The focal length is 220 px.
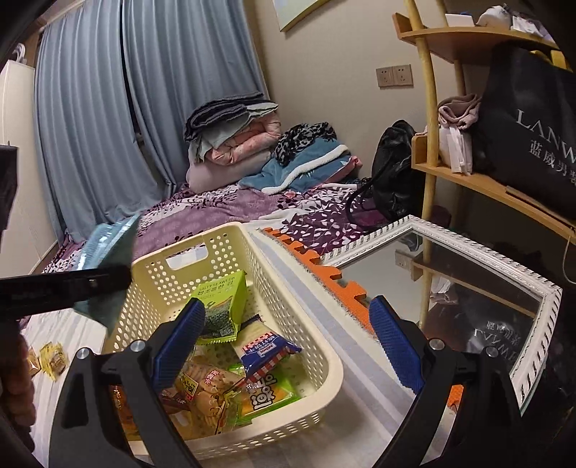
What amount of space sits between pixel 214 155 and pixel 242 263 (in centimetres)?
98.8

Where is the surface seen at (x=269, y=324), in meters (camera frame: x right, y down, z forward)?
(-0.022, 0.113, 0.273)

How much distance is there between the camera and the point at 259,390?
170 millimetres

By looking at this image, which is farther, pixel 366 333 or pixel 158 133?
pixel 158 133

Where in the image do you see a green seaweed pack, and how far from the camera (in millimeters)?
(225,299), 251 millimeters

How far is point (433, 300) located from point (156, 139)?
1.586m

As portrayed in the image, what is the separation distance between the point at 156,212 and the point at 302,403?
54.05 inches

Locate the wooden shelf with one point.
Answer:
(479,184)

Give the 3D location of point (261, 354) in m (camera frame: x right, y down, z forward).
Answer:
(-0.022, 0.102, 0.174)

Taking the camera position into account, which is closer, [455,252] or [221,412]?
[221,412]

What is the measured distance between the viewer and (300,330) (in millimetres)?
158

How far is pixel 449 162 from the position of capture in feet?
1.180

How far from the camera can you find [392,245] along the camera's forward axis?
406mm

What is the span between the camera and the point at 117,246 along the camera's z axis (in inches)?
5.13

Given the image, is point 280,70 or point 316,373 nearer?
point 316,373

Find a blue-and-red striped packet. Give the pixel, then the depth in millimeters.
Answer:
[266,351], 174 millimeters

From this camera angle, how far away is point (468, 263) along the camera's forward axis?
29.7 centimetres

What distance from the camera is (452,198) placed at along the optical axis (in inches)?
24.29

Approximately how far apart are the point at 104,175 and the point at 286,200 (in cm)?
128.9

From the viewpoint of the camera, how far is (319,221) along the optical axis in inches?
27.10
